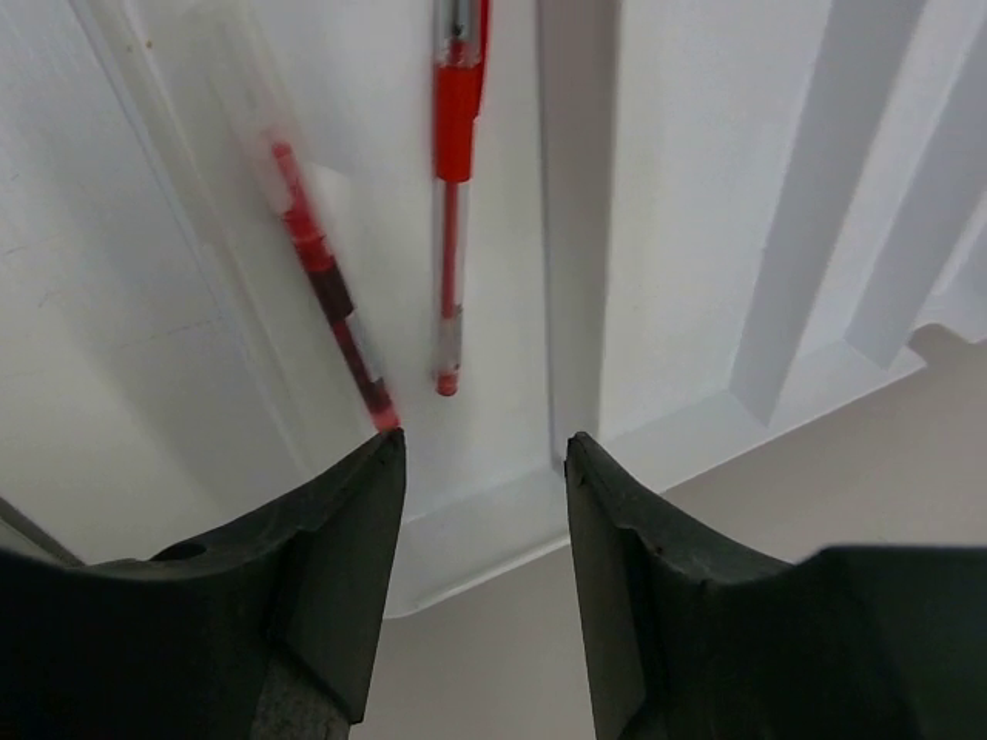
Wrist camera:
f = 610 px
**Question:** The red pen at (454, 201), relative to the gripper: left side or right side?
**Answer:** left

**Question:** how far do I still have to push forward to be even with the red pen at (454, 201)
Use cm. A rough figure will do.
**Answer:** 7 centimeters

